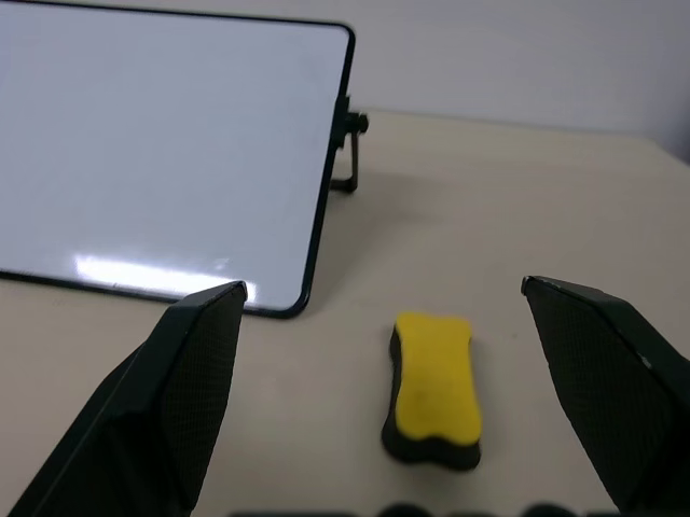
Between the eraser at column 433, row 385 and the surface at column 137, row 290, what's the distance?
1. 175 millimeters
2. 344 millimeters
1
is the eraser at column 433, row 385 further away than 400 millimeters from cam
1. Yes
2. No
2
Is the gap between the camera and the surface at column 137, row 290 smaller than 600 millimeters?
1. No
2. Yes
2
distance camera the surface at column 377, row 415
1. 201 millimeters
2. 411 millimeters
1
